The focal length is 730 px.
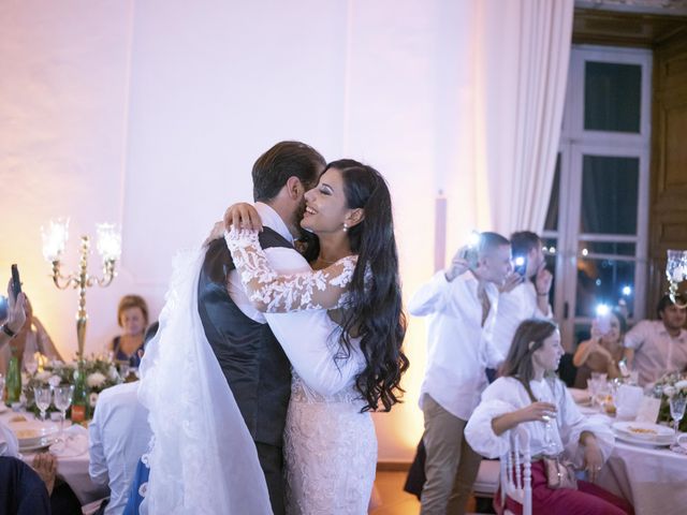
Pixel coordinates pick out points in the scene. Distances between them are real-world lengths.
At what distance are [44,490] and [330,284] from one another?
3.90ft

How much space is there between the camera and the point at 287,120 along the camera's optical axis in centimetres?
547

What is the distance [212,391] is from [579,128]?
208 inches

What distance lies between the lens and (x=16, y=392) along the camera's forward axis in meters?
3.65

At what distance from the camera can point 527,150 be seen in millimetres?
5613

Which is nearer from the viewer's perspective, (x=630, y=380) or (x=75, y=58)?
(x=630, y=380)

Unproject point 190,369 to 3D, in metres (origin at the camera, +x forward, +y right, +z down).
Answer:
(1.89, -0.40, 0.29)

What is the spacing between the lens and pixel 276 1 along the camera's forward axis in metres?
5.50

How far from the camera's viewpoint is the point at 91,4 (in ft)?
17.6

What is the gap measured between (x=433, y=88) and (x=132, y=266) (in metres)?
2.61

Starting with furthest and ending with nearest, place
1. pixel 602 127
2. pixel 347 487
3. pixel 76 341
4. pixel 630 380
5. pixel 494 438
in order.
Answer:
pixel 602 127, pixel 76 341, pixel 630 380, pixel 494 438, pixel 347 487

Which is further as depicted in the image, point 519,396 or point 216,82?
point 216,82

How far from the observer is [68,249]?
537cm

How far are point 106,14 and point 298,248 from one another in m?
3.92

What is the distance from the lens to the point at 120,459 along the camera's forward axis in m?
2.63

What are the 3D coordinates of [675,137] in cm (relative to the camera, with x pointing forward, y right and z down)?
(611, 278, -100)

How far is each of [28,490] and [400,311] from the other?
1.29 m

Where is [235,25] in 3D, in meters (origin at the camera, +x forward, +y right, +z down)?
(5.46, -0.81, -1.74)

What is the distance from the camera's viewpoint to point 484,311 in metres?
4.04

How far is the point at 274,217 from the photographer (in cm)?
202

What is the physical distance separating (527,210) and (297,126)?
186 centimetres

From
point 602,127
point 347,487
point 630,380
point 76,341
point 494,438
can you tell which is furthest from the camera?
point 602,127

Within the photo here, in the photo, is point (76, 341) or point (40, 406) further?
point (76, 341)
